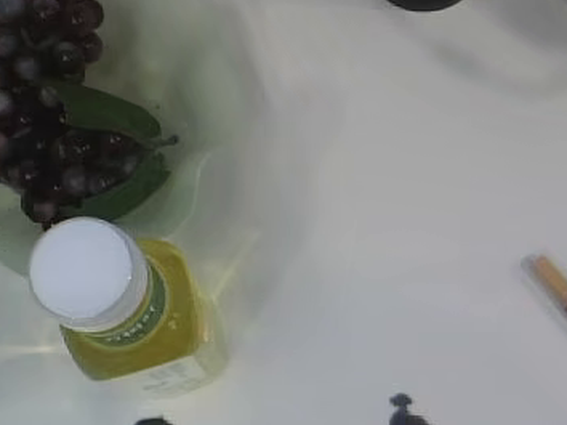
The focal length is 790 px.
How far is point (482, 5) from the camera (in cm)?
52.9
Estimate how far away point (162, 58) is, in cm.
51.1
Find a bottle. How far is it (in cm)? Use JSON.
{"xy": [127, 303], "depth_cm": 29.0}
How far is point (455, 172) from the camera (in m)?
0.500
